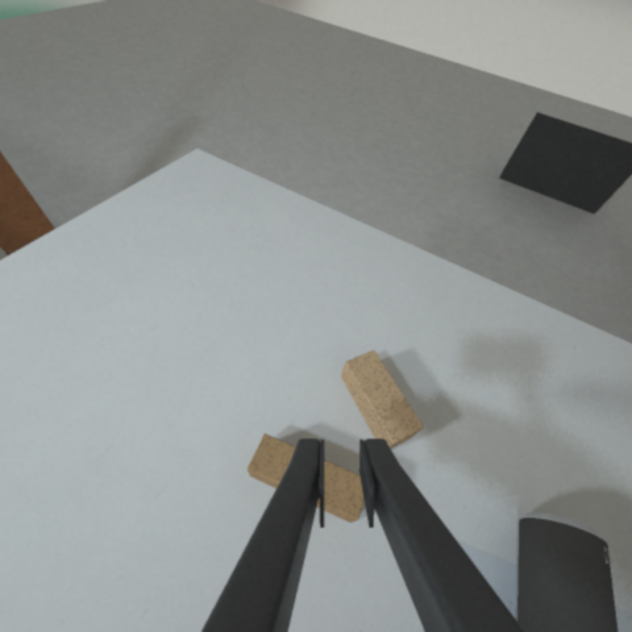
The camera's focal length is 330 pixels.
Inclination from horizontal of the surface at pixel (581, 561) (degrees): 12
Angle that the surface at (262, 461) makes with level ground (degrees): 0
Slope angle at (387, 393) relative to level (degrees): 0
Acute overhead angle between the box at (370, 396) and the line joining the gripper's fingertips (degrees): 64
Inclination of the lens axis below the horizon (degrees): 55
